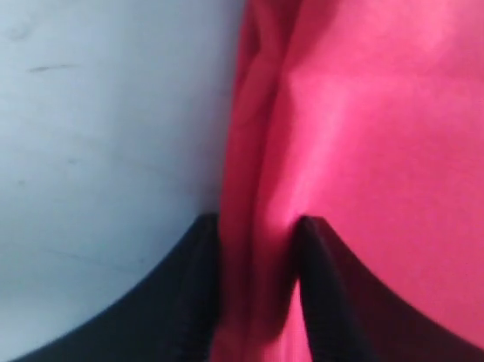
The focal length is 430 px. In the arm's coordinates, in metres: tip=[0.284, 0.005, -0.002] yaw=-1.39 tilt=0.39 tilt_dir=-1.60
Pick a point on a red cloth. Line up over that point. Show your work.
Red cloth: pixel (387, 117)
Where the gripper would land: (266, 247)
Error right in the image ≈ 0.039 m
Error up in the image ≈ 0.031 m
Image right, in the arm's axes = (cos(yaw), sin(yaw)) = (cos(-1.39), sin(-1.39)) = (0.180, -0.984)
Image up, in the arm's axes = (-sin(yaw), cos(yaw)) = (0.984, 0.180)
Move = error right × image right + error up × image up = 0.039 × (0.180, -0.984) + 0.031 × (0.984, 0.180) = (0.038, -0.033) m
New position = tip + move = (0.284, 0.005) + (0.038, -0.033) = (0.322, -0.028) m
Length of the move = √(0.038² + (-0.033)²) = 0.050 m
Lined up before moving (within 0.02 m)? 0.050 ≥ 0.02, so no
